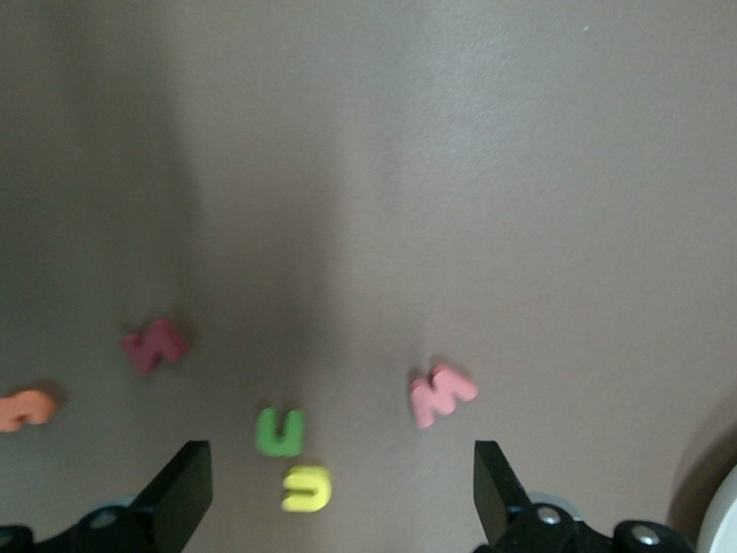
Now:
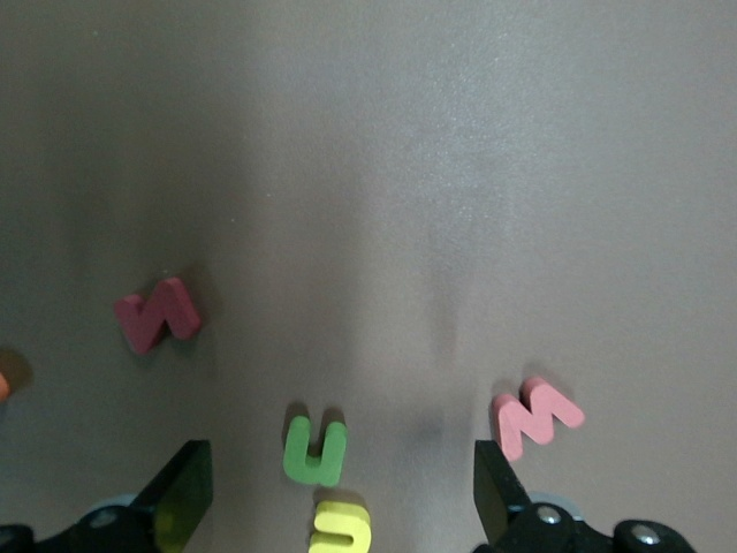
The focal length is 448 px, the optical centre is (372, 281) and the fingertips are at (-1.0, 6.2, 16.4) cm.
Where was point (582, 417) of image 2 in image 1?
[474, 393]
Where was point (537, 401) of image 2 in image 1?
[441, 383]
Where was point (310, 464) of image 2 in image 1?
[277, 442]
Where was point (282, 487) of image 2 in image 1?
[257, 461]
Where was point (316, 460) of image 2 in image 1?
[282, 438]
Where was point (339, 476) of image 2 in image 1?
[300, 448]
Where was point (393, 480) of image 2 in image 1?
[342, 447]
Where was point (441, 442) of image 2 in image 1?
[375, 417]
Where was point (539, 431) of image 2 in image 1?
[443, 405]
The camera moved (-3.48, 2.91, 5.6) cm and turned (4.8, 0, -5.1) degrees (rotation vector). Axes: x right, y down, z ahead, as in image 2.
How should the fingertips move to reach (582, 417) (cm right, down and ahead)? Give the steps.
In image 1: (474, 393)
Lens distortion: small
Without the rotation = (474, 393) rotated by (-4.8, 0, 5.1) degrees = (464, 443)
Parallax in x = 464 - 582 = -118 px
Pixels from centre = 464 - 372 = 92 px
Depth = (focal length * move right - pixels from centre * move ahead) / parallax = (448 * (-3.48) - 92 * 5.6) / (-118) = (-1559.04 - 515.2) / (-118) = -2074.24 / (-118) = 17.6 cm
Right of the camera = (x - centre x) * depth / focal length = (582 - 372) * 17.6 / 448 = 8.3 cm
Down from the camera = (y - centre y) * depth / focal length = (417 - 281) * 17.6 / 448 = 5.3 cm
Offset = (right, down, depth) - fingertips = (8.3, 5.3, 17.6) - (-1.0, 6.2, 16.4) = (9.3, -0.9, 1.2) cm
Between the fingers? no
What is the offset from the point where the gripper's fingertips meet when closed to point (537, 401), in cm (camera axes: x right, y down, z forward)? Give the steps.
In image 1: (441, 383)
Lens distortion: small
Without the rotation = (441, 383) rotated by (-4.8, 0, 5.1) degrees = (431, 429)
Parallax in x = 431 - 537 = -106 px
Pixels from centre = 431 - 372 = 59 px
Depth = (focal length * move right - pixels from centre * move ahead) / parallax = (448 * (-3.48) - 59 * 5.6) / (-106) = (-1559.04 - 330.4) / (-106) = -1889.44 / (-106) = 17.8 cm
Right of the camera = (x - centre x) * depth / focal length = (537 - 372) * 17.8 / 448 = 6.6 cm
Down from the camera = (y - centre y) * depth / focal length = (401 - 281) * 17.8 / 448 = 4.8 cm
Offset = (right, down, depth) - fingertips = (6.6, 4.8, 17.8) - (-1.0, 6.2, 16.4) = (7.6, -1.4, 1.4) cm
Between the fingers? no
